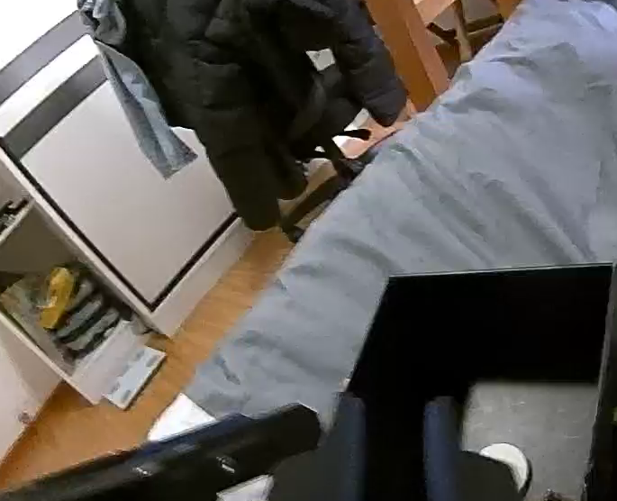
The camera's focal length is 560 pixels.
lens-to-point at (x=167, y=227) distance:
6.9 feet
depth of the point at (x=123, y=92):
4.6 feet
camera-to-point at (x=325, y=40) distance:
4.0 feet
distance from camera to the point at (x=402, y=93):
4.8 feet
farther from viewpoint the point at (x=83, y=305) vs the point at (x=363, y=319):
the point at (x=83, y=305)
